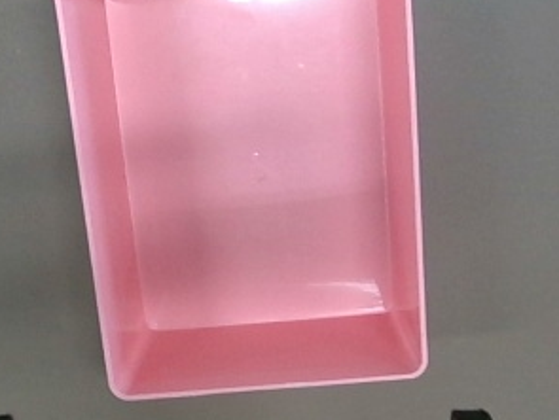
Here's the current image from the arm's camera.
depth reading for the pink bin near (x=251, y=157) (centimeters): 62
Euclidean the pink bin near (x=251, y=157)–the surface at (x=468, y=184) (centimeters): 19
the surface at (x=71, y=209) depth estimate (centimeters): 63
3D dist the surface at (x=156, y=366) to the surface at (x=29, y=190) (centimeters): 18
